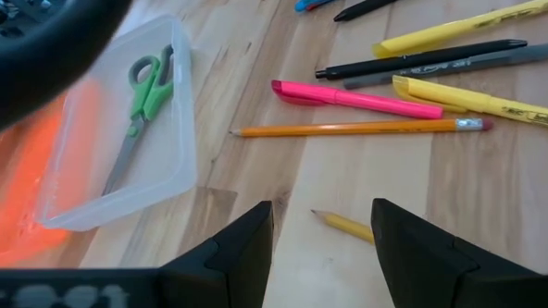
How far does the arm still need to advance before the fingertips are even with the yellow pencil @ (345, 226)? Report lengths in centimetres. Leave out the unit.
6.4
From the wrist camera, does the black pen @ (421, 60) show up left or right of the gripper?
right
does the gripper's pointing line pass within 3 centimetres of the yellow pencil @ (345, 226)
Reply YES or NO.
NO
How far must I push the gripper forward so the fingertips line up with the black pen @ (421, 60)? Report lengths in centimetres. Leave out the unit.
13.2
